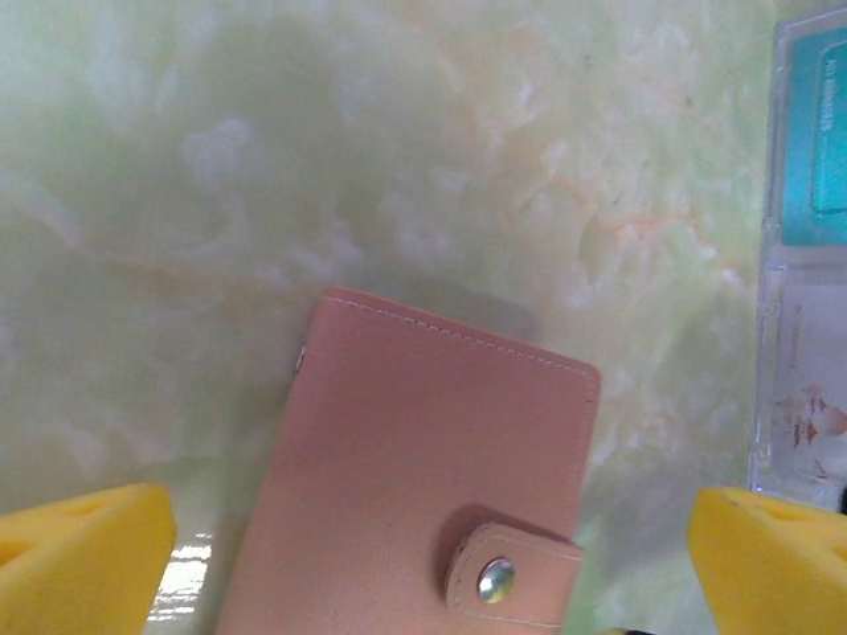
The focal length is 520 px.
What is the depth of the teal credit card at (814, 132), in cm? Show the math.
Real size ≈ 8.4 cm
Edges: (814, 35), (814, 245)
Apparent size = 245 - 35 = 210 px
Distance from the camera = focal length · real size / apparent size = 520 · 8.4 / 210 = 20.8 cm
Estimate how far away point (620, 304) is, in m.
0.170
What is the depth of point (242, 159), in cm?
10.4
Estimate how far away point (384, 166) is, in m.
0.121
